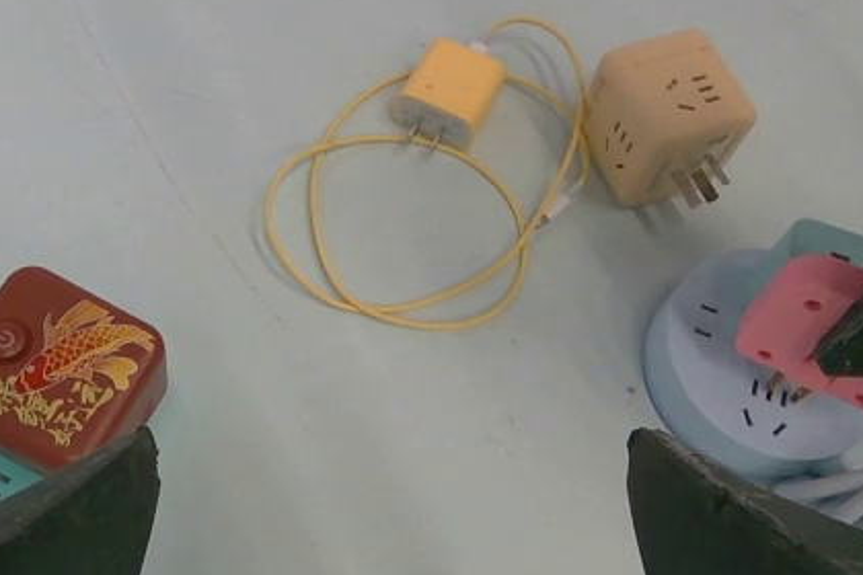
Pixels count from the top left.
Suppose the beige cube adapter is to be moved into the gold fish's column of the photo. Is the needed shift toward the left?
Yes.
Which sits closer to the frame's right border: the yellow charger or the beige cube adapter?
The beige cube adapter.
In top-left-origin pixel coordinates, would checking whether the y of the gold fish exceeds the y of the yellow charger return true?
Yes.
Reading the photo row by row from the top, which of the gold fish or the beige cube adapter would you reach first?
The beige cube adapter.
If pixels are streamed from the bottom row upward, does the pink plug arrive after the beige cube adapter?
No.
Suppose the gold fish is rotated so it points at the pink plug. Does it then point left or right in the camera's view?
Right.
